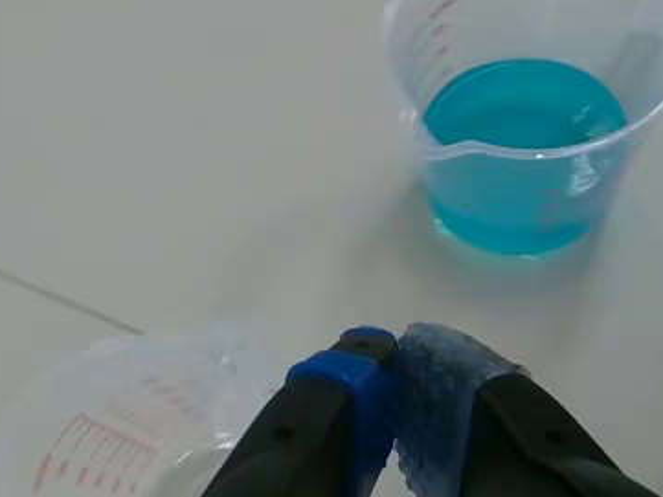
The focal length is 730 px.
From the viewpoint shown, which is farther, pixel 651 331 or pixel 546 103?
pixel 546 103

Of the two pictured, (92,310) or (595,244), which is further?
(92,310)

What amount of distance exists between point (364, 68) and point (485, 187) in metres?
0.128

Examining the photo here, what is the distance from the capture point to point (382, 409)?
11.5cm

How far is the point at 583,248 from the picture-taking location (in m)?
0.289

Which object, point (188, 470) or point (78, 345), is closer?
point (188, 470)

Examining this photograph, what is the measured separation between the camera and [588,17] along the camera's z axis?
0.275m

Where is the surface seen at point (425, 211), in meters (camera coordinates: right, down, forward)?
(0.039, -0.015, 0.310)

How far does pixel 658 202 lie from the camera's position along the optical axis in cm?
29.3

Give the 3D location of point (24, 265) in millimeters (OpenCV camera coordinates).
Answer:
(-141, 8, 332)

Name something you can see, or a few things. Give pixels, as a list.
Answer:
- blue beaker [539, 103]

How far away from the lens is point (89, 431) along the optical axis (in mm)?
218

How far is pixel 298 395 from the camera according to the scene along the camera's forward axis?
100mm

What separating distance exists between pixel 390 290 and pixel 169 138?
0.442 feet

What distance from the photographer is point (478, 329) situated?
281mm

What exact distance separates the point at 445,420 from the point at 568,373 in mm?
176

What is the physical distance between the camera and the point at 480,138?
29.9 cm

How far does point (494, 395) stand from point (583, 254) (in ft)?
0.678
